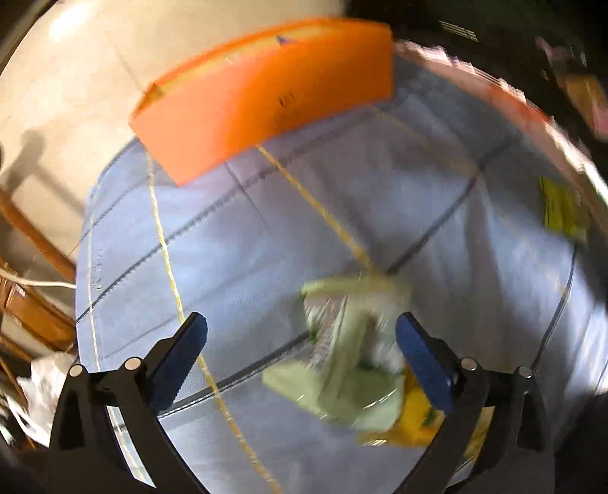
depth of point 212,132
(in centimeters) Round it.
23 cm
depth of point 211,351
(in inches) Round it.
7 in
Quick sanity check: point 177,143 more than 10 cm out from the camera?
yes
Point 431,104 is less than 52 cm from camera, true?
yes
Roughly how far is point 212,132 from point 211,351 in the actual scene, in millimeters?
226 mm
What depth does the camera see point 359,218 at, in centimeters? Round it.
20 cm
